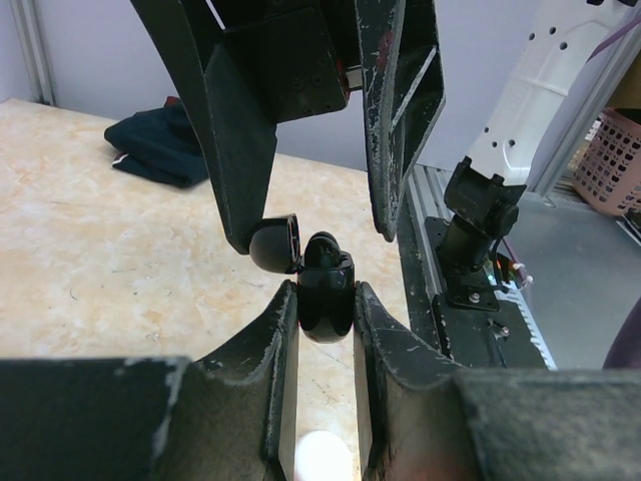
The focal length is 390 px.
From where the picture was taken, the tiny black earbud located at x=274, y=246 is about 13.3 centimeters away.
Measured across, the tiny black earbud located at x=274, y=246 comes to 1.7 centimeters.
